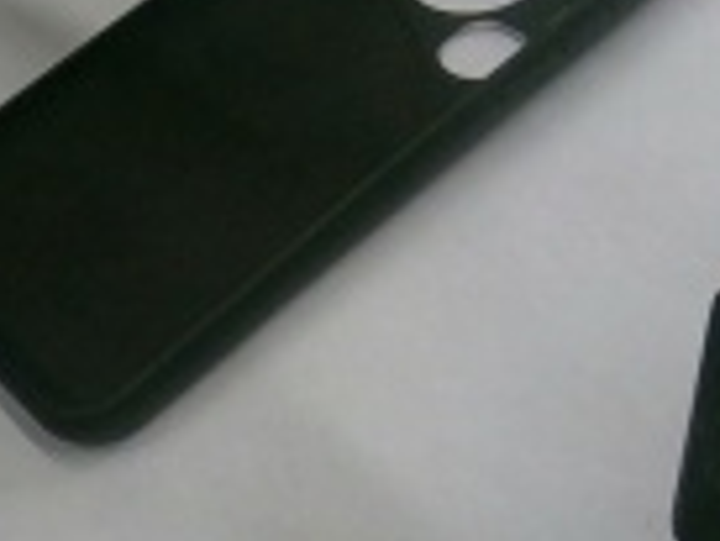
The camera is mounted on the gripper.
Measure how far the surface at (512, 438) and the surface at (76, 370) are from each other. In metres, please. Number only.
0.074
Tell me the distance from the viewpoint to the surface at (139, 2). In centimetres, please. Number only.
25.3
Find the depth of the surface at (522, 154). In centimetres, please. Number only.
21.7
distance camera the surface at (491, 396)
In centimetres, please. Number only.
18.5
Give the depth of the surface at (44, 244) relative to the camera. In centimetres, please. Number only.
21.4
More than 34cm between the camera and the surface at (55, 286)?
No
